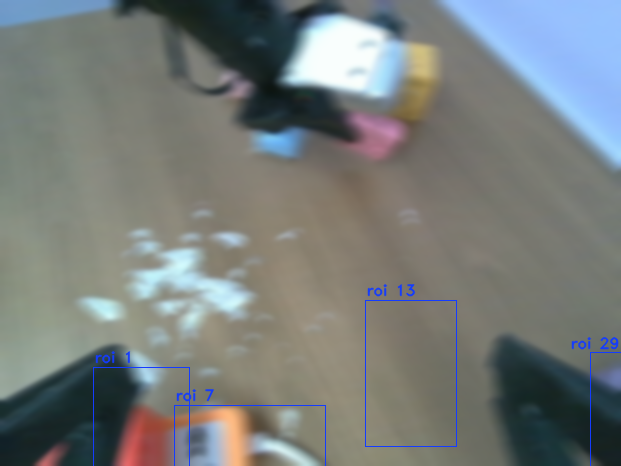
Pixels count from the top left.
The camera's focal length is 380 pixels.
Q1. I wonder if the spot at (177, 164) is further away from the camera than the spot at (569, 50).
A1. no

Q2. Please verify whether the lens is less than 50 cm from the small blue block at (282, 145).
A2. yes

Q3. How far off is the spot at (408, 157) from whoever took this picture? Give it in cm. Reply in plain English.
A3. Along the camera's viewing axis, the spot at (408, 157) is 41.7 cm out.

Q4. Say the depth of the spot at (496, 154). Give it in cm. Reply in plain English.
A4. The image puts the spot at (496, 154) at a depth of 42.8 cm.

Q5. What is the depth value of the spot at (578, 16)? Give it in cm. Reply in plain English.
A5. Seen from the camera, the spot at (578, 16) lies at a depth of 43.5 cm.

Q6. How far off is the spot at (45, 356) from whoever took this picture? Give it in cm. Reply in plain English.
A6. Along the camera's viewing axis, the spot at (45, 356) is 29.1 cm out.

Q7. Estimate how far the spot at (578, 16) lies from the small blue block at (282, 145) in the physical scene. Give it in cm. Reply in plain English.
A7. The Euclidean distance from the small blue block at (282, 145) to the spot at (578, 16) measures 37.8 cm.

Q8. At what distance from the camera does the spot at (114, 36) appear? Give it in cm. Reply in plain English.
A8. The spot at (114, 36) lies at roughly 49.2 cm from the camera.

